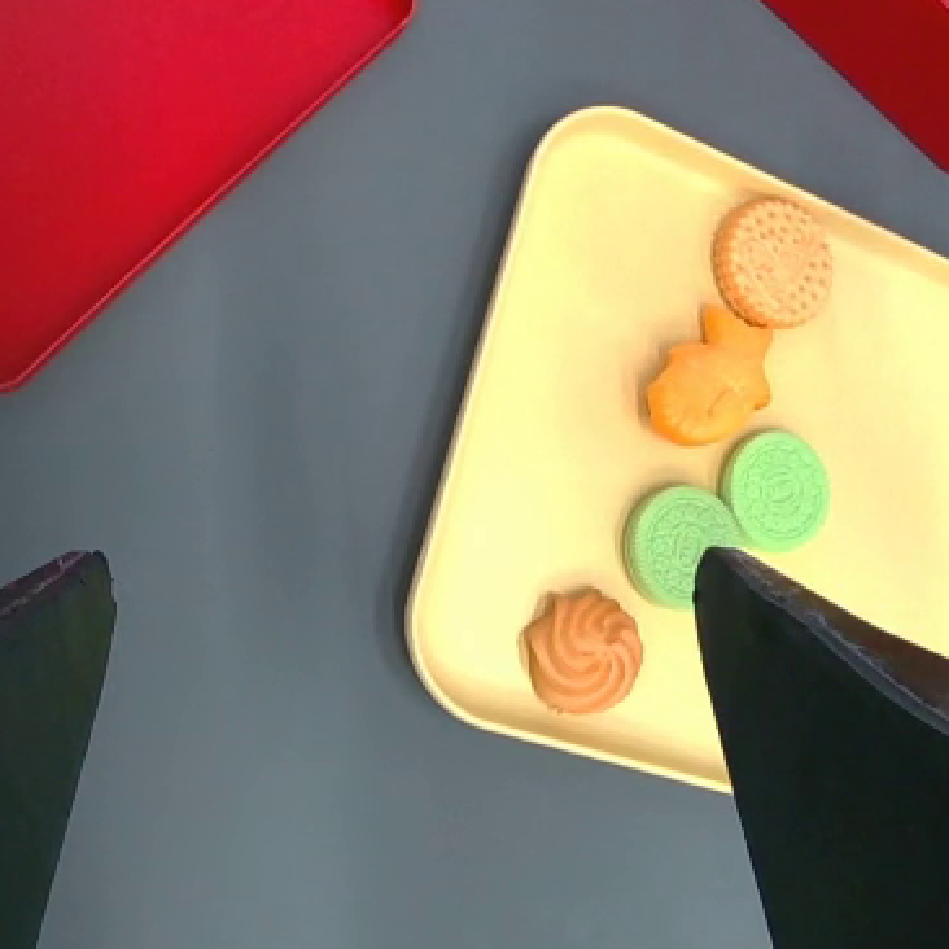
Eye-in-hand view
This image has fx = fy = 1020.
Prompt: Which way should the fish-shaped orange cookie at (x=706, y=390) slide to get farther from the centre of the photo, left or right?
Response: right

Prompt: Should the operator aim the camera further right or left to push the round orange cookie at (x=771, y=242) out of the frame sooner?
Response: left

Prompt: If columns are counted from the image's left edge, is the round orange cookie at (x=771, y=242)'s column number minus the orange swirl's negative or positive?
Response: positive

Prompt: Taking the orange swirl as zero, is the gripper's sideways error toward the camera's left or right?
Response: left

